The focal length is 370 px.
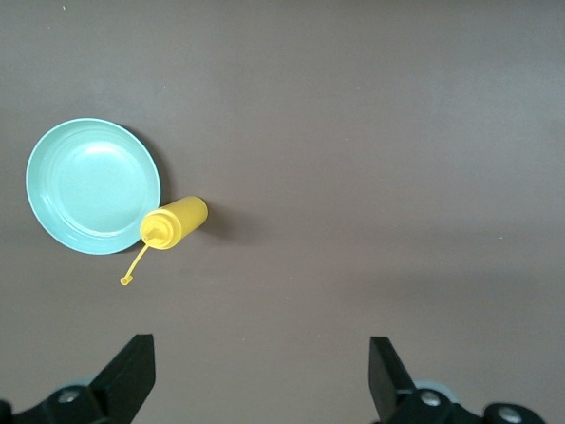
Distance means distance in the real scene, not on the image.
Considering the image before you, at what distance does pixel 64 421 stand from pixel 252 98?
485mm

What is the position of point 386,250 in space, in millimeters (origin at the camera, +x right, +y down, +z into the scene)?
(159, 58, 556)

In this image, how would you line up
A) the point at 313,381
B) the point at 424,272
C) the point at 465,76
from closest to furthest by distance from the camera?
the point at 465,76
the point at 424,272
the point at 313,381

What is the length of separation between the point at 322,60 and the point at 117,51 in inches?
11.60

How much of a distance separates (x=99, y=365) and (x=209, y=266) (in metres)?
0.26

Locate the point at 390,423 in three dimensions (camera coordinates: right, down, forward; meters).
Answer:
(0.027, 0.053, 0.091)

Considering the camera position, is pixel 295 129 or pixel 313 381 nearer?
pixel 295 129

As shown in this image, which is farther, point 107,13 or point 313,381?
point 313,381

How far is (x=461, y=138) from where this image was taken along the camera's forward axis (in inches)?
20.66

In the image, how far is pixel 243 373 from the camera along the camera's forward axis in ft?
1.97

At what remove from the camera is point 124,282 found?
0.44 meters

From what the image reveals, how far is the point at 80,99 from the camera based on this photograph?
54.1 centimetres

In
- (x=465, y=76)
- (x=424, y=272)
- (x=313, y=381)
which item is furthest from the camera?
(x=313, y=381)

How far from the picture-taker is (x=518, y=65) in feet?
1.66

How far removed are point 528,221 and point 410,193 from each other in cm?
18.3

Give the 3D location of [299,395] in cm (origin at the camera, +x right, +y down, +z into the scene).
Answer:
(2.8, 30.3, 60.3)

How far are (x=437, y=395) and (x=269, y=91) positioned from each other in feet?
1.59

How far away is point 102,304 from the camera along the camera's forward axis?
23.34 inches

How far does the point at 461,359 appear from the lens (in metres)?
0.58

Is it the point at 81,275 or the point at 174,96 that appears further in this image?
the point at 81,275

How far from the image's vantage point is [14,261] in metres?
0.59

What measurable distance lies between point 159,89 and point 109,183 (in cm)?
15.7

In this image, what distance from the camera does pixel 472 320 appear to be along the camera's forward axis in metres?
0.57
